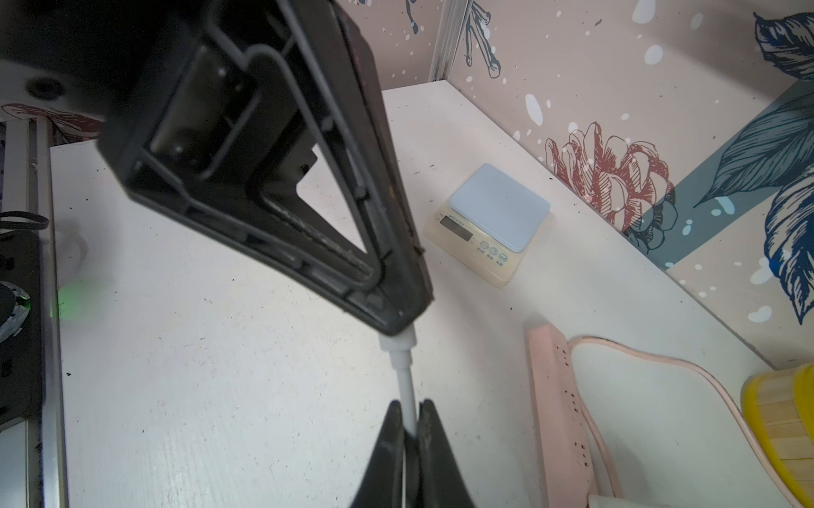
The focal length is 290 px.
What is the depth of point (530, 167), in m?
0.556
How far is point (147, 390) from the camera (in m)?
0.257
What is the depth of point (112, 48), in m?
0.063
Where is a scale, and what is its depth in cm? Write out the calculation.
Position in the image: (484, 225)
Edge pixels: (450, 197), (526, 247)
Apparent size = √((526 − 450)² + (247 − 197)²) = 91 px
True size ≈ 12.4 cm
Distance = focal length × true size ÷ apparent size = 290 × 12.4 ÷ 91 = 39.5 cm
